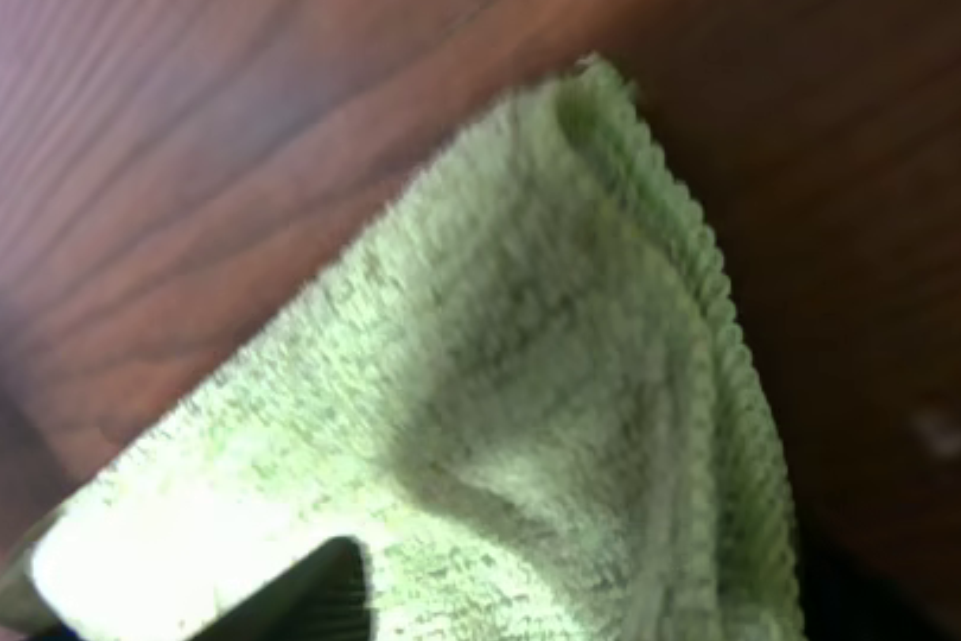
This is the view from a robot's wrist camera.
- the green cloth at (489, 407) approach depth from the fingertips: 0.8 in
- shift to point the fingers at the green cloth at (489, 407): 0.5 in left and 0.6 in up
